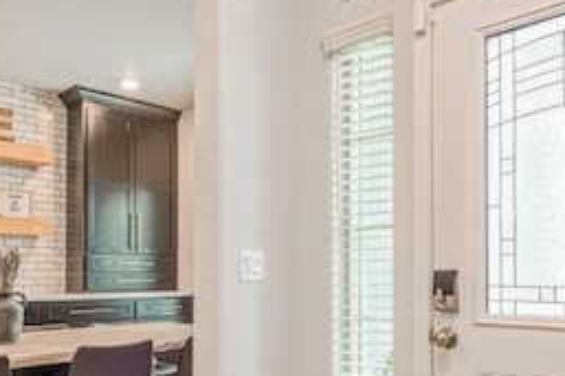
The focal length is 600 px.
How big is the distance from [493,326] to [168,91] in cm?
462

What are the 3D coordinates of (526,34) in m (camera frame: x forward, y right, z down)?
(1.81, 0.75, -0.46)

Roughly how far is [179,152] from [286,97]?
423cm

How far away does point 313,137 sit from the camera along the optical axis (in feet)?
7.97

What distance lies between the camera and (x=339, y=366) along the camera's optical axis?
2224 mm

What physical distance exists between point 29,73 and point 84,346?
3.32 metres

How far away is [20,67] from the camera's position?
532 cm

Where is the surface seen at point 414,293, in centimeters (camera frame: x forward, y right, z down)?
(198, 46, 36)

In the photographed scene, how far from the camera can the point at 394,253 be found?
2.09 meters

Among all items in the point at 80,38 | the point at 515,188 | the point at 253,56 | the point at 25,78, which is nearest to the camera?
the point at 515,188

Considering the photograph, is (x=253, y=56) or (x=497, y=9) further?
(x=253, y=56)

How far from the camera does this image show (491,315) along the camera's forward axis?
178 cm

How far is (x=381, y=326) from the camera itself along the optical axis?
6.99 ft

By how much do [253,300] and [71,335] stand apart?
1561mm

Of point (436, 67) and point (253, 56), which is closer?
point (436, 67)

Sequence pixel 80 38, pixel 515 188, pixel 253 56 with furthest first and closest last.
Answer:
pixel 80 38, pixel 253 56, pixel 515 188

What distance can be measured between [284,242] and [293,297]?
0.74 feet

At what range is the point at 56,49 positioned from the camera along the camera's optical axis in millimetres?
4881

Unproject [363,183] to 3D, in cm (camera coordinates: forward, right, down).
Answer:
(225, 32, -1)

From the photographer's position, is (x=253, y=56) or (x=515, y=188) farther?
(x=253, y=56)

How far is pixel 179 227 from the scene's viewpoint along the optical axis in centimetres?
647

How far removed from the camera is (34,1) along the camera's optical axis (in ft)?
13.3

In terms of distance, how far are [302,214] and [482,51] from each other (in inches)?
36.7
